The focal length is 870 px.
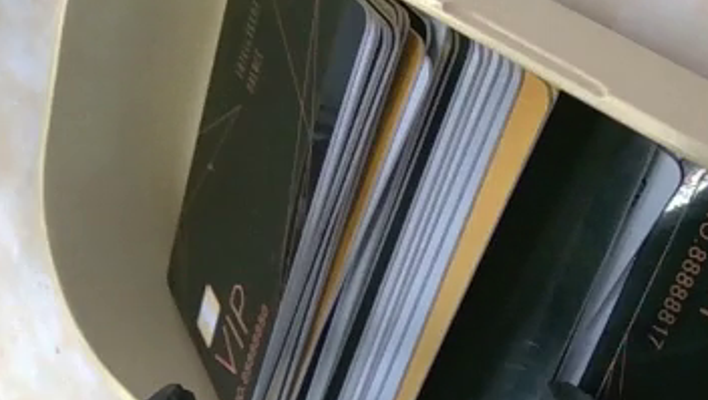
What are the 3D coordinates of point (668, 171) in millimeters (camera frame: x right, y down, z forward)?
(46, -4, 126)

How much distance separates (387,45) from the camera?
0.424 ft

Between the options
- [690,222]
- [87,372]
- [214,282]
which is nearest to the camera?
[690,222]

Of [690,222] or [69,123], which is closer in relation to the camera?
[690,222]

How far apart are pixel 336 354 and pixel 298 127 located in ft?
0.134

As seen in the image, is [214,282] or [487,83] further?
[214,282]

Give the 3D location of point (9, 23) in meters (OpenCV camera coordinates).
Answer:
(-0.101, -0.051, 0.265)

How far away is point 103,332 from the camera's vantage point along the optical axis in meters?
0.184

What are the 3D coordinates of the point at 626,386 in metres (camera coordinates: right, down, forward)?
(0.043, 0.030, 0.134)

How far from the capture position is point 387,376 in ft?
0.501

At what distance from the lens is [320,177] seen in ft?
0.474

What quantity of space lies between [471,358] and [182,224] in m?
0.073

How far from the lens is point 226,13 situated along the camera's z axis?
17.2 cm

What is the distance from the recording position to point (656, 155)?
0.126 m

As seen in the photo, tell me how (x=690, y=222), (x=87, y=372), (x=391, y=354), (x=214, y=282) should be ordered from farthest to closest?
(x=87, y=372) → (x=214, y=282) → (x=391, y=354) → (x=690, y=222)

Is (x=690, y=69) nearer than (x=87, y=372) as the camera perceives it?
Yes

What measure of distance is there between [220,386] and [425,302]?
0.172ft

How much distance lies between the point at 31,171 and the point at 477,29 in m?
0.195

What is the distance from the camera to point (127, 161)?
0.622 feet

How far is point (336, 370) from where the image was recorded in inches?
6.18

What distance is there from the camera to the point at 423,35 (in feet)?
0.435

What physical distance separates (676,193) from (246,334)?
0.083 metres
